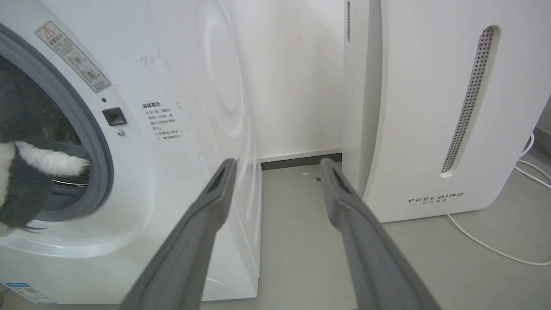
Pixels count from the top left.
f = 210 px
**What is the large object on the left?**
A white front-loading washing machine

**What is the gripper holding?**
Nothing

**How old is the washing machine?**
The photo can't show how old the washing machine is.

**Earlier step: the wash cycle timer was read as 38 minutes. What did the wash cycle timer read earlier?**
The wash cycle timer read 38 minutes.

**Estimate how far from the lens the white FEELBIRD appliance at (431, 107) is. Use a full sentence.**
The distance from the camera to the white FEELBIRD appliance at (431, 107) is 405 millimetres.

